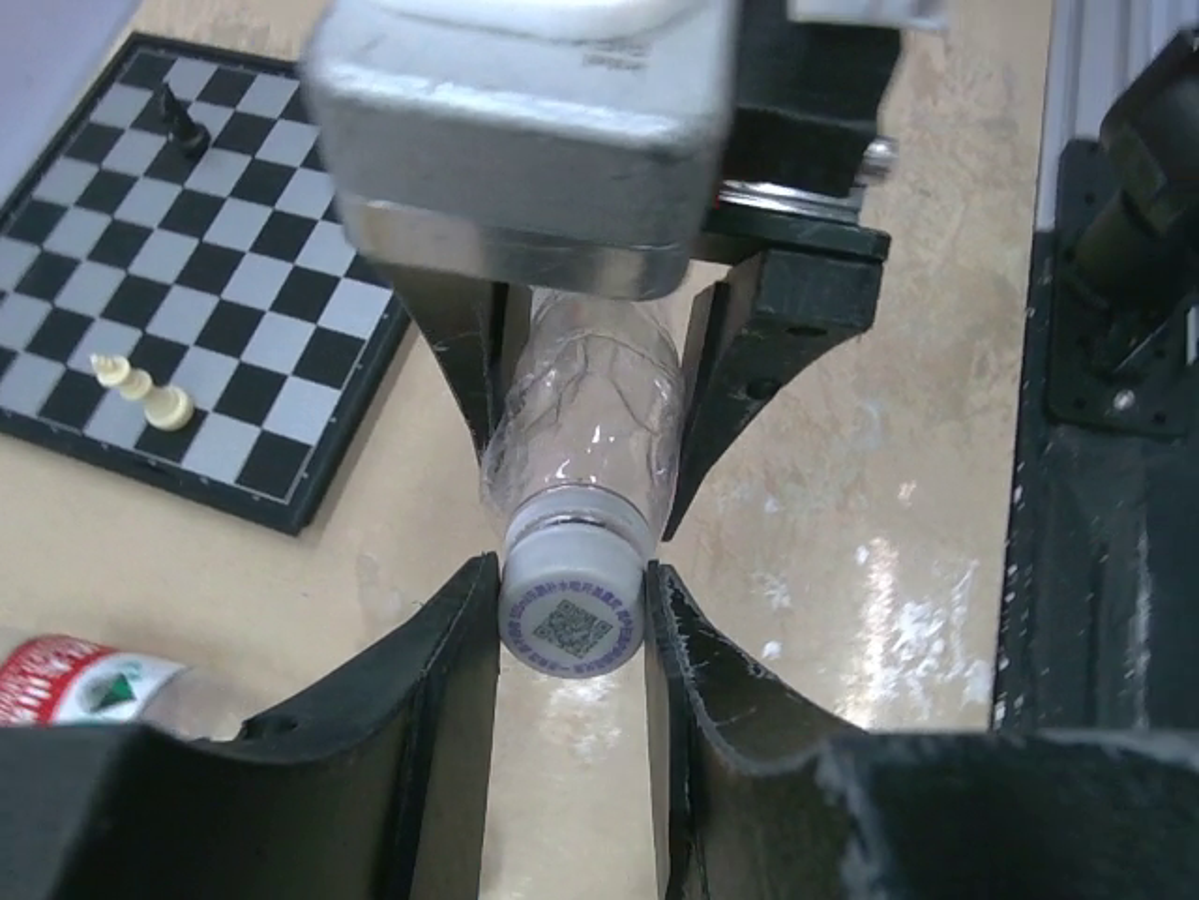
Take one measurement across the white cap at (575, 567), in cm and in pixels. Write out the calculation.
Actual size ≈ 3.8 cm
Edge pixels: (567, 677), (582, 489)
Size in pixels = √((582 - 567)² + (677 - 489)²) = 189 px
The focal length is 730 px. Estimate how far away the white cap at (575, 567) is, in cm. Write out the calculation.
Distance = focal length × actual size / size in pixels = 730 × 3.8 / 189 = 14.7 cm
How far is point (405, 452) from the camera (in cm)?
42.8
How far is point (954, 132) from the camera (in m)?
0.481
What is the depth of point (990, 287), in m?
0.437
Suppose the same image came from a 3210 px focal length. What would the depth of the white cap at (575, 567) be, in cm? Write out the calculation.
Distance = focal length × actual size / size in pixels = 3210 × 3.8 / 189 = 64.5 cm
